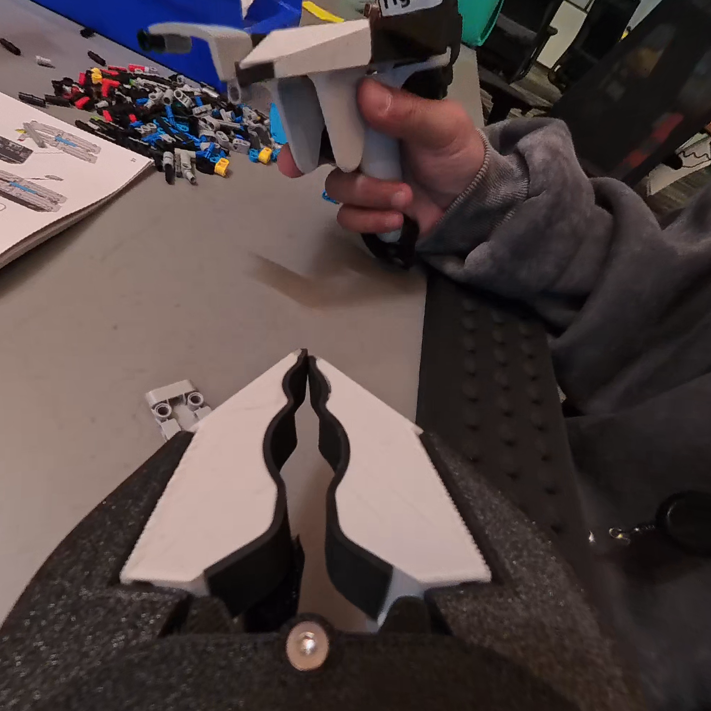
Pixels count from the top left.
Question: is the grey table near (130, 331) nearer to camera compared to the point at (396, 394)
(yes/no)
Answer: yes

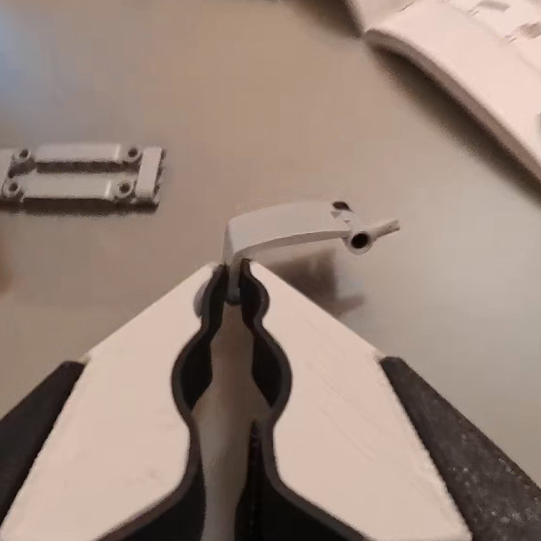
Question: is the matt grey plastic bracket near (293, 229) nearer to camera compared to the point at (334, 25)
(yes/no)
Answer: yes

